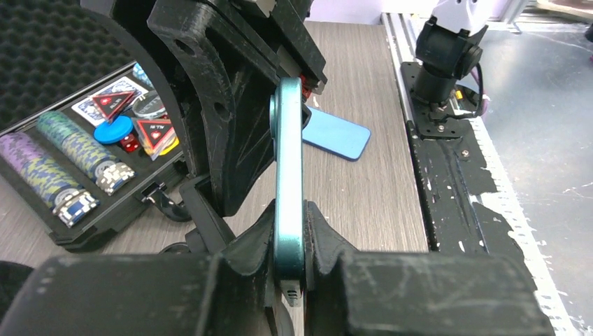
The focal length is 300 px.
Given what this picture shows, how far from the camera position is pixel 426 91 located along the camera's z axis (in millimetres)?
509

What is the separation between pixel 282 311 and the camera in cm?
33.1

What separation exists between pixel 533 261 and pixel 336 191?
0.842 ft

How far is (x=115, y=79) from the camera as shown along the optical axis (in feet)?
1.594

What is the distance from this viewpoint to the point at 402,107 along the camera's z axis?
54.1 centimetres

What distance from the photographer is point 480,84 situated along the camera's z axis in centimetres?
47.4

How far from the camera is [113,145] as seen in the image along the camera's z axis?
1.322 ft

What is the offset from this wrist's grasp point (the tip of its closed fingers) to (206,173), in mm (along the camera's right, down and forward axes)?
(-49, -15, 25)

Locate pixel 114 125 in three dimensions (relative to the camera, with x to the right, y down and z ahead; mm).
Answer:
(-251, -59, 413)

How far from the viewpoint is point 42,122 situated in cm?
40.7

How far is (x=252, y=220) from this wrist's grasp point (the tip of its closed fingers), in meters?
0.261

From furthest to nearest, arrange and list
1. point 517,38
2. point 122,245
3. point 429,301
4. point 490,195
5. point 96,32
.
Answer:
point 517,38 > point 96,32 > point 490,195 > point 122,245 > point 429,301

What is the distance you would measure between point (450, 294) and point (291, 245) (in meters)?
0.054

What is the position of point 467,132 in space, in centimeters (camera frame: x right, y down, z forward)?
(28.3, -6.0, 49.7)

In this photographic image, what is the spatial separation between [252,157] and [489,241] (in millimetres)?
360

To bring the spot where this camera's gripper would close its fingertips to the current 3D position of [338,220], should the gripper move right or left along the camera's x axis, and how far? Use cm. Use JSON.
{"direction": "right", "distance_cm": 5.9}

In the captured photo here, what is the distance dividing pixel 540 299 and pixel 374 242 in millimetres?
194

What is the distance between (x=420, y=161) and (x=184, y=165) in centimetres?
34.5

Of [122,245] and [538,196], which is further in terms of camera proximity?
[538,196]

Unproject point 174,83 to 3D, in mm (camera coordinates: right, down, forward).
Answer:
(-57, -40, 141)

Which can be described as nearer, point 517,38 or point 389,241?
point 389,241

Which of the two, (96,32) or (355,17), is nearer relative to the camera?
(96,32)

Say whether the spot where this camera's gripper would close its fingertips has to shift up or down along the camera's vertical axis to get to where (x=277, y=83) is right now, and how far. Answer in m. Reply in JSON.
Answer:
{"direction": "up", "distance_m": 0.057}

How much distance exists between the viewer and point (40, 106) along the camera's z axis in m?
0.443

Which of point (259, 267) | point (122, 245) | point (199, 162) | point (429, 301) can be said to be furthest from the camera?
point (122, 245)

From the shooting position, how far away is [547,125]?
51.1cm
